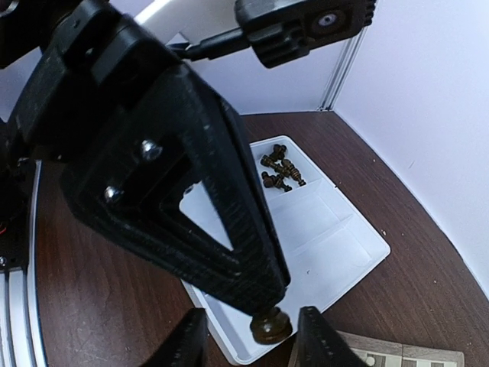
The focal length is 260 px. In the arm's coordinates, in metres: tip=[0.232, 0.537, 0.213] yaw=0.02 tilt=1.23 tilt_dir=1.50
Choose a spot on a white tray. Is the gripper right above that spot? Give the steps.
White tray: at (331, 246)
Going straight down, the gripper lands at: (252, 320)
Gap right in the picture ≈ 0.168 m
Gap up in the picture ≈ 0.167 m
Picture right, in the arm's axes = (cos(yaw), sin(yaw)) = (cos(0.02), sin(0.02)) = (1.000, 0.020)
Picture up, in the arm's axes = (-sin(yaw), cos(yaw)) = (-0.020, 1.000)
Move = gap right · picture right + gap up · picture up = 0.168 · (1.000, 0.020) + 0.167 · (-0.020, 1.000) = (0.165, 0.170) m
New position = tip + move = (0.232, 0.537) + (0.165, 0.170) = (0.397, 0.707) m
Distance to move = √(0.165² + 0.170²) = 0.237 m
Lined up (within 0.02 m)? 0.237 ≥ 0.02, so no
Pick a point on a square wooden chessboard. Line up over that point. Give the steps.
Square wooden chessboard: at (379, 353)
Going straight down, the gripper lands at: (252, 320)
Gap right in the picture ≈ 0.197 m
Gap up in the picture ≈ -0.002 m
Picture right, in the arm's axes = (cos(yaw), sin(yaw)) = (cos(0.02), sin(0.02)) = (1.000, 0.020)
Picture up, in the arm's axes = (-sin(yaw), cos(yaw)) = (-0.020, 1.000)
Move = gap right · picture right + gap up · picture up = 0.197 · (1.000, 0.020) + (-0.002) · (-0.020, 1.000) = (0.197, 0.002) m
New position = tip + move = (0.232, 0.537) + (0.197, 0.002) = (0.429, 0.539) m
Distance to move = √(0.197² + 0.002²) = 0.197 m
Lined up before the move (within 0.02 m)? 0.197 ≥ 0.02, so no
